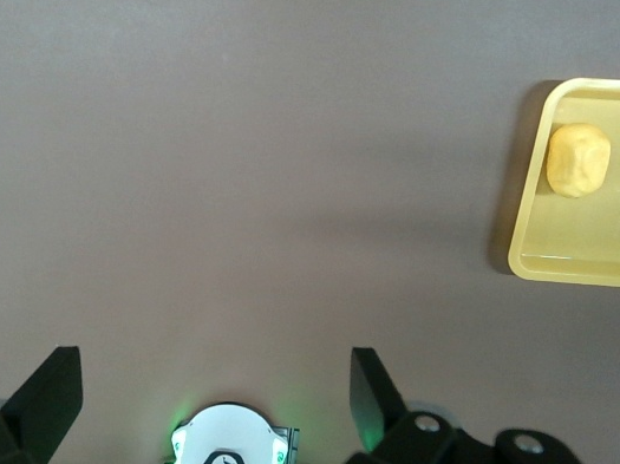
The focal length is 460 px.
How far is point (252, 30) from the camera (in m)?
0.567
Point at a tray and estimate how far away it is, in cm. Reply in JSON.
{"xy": [530, 219], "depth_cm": 60.4}
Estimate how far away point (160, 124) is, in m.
0.609
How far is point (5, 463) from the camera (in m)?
0.087
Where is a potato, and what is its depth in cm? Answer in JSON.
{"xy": [578, 162], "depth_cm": 54.3}
